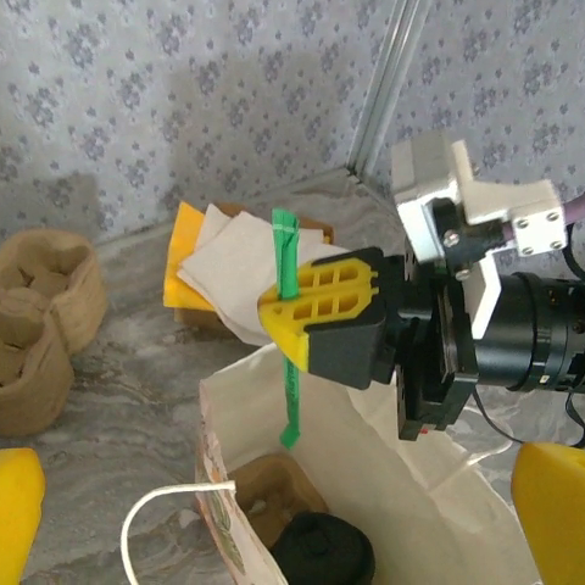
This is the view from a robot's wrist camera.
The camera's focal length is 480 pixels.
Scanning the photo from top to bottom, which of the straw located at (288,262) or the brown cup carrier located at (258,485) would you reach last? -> the brown cup carrier
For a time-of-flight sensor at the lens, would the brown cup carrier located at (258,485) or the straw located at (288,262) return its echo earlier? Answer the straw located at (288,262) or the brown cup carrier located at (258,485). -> the straw
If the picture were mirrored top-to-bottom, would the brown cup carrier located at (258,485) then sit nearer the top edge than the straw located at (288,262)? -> yes
